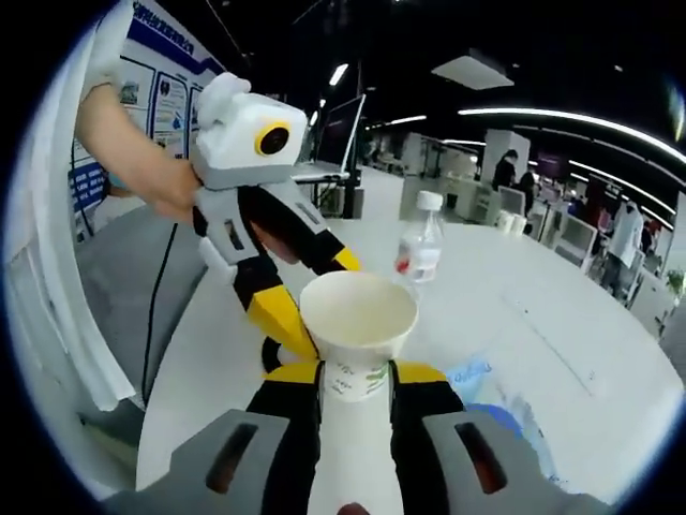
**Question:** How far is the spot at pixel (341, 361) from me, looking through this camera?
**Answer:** 4.4 inches.

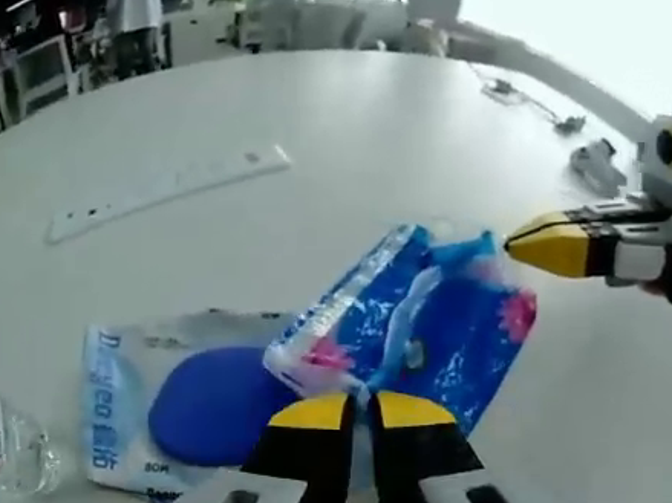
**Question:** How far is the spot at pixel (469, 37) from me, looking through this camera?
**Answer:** 69.4 inches.

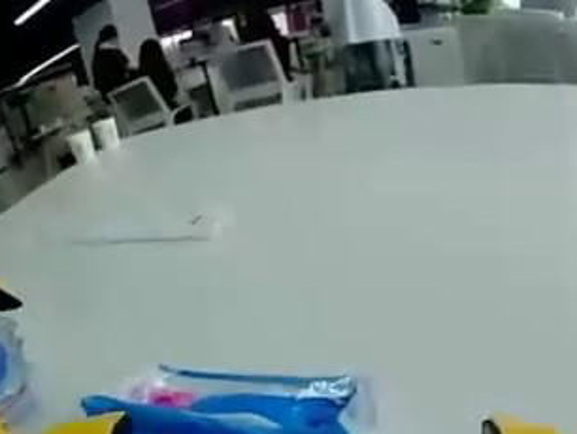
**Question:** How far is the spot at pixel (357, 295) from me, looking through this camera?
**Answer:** 10.2 inches.

